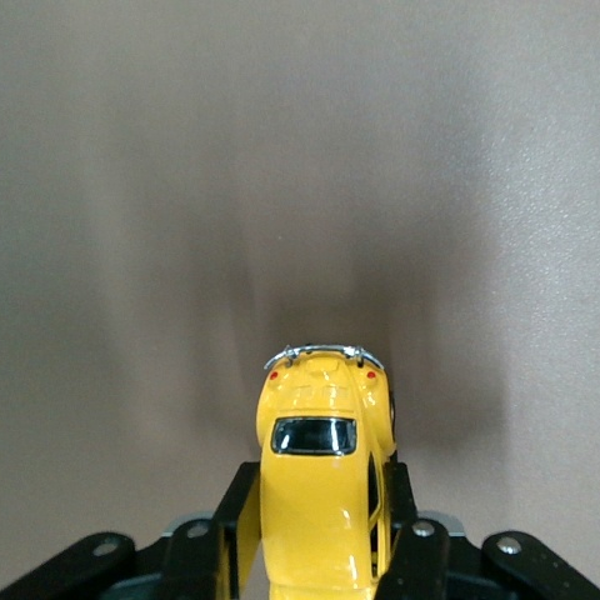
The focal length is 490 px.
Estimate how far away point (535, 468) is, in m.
0.164
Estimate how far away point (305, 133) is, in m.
0.156
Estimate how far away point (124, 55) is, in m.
0.160
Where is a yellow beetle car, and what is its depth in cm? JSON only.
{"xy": [325, 409], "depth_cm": 14.1}
